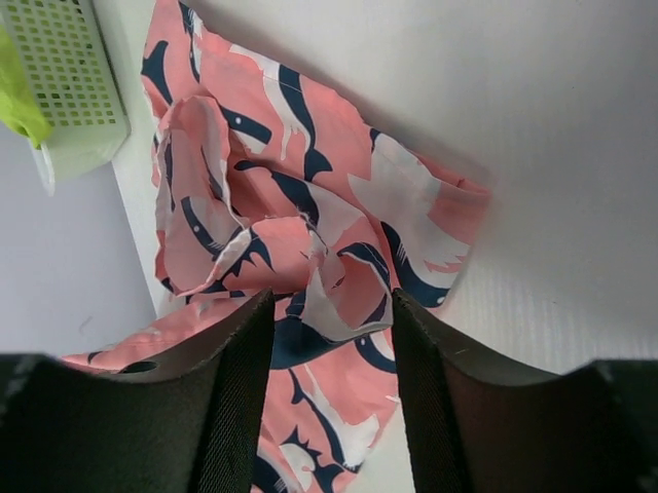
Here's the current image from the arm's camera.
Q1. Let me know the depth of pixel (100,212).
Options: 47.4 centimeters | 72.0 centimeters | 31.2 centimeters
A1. 72.0 centimeters

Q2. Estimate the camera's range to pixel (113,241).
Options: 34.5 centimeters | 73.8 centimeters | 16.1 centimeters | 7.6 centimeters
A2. 73.8 centimeters

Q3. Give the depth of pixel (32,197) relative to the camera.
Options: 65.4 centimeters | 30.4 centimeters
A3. 65.4 centimeters

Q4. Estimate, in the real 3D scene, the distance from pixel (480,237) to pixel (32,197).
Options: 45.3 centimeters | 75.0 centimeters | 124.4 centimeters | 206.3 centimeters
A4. 75.0 centimeters

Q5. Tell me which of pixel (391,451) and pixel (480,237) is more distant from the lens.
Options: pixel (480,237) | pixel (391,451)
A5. pixel (391,451)

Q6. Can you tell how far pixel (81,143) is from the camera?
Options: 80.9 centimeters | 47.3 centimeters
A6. 47.3 centimeters

